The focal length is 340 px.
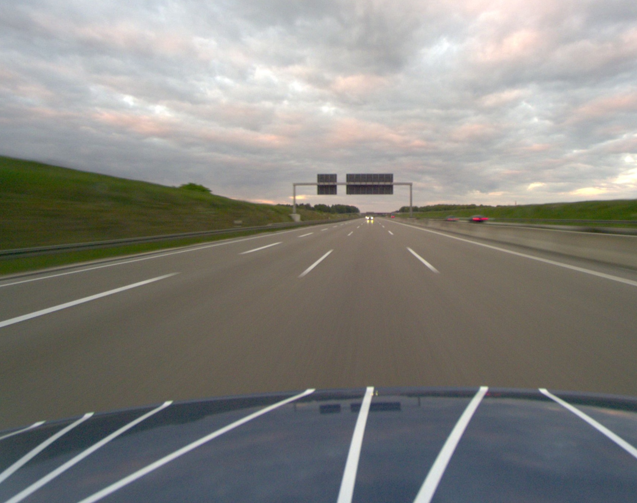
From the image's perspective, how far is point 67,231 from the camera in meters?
18.9

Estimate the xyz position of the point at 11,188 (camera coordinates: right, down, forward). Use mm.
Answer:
(-15150, -3310, 19484)

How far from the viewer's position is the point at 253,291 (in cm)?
812

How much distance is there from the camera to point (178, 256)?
658 inches

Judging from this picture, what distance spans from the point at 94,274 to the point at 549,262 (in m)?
14.4

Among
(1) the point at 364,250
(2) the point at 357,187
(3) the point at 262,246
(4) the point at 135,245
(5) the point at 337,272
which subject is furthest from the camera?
(2) the point at 357,187

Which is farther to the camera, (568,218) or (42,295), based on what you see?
(568,218)

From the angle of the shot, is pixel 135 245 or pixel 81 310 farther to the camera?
pixel 135 245

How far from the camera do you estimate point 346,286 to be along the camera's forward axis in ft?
26.2

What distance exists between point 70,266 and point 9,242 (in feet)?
11.8

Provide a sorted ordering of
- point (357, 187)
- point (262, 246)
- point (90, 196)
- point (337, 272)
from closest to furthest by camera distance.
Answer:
point (337, 272) → point (262, 246) → point (90, 196) → point (357, 187)

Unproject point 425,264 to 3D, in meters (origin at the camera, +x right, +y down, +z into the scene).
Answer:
(3.45, 0.42, 10.38)

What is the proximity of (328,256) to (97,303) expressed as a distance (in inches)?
315

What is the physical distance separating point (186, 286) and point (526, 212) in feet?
221

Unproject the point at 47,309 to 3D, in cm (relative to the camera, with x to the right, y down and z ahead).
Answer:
(-516, 108, 767)

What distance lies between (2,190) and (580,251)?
25698 millimetres

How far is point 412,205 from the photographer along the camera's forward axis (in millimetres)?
62235

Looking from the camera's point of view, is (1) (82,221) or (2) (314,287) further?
(1) (82,221)

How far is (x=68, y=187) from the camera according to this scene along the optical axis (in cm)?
2270

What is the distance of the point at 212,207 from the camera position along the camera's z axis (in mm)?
38584

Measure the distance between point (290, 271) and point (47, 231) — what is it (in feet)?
45.7

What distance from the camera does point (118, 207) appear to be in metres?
24.8

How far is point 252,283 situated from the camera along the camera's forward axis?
9.22 meters
